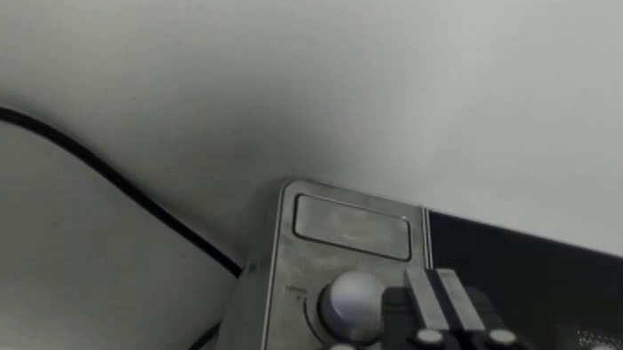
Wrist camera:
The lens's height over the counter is 221 millimetres.
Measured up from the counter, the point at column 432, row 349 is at 164 millimetres.
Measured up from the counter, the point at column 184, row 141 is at 0 millimetres.
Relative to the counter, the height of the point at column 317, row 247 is 54 millimetres.
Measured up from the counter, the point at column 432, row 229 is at 26 millimetres.
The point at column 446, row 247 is 35 millimetres above the counter.
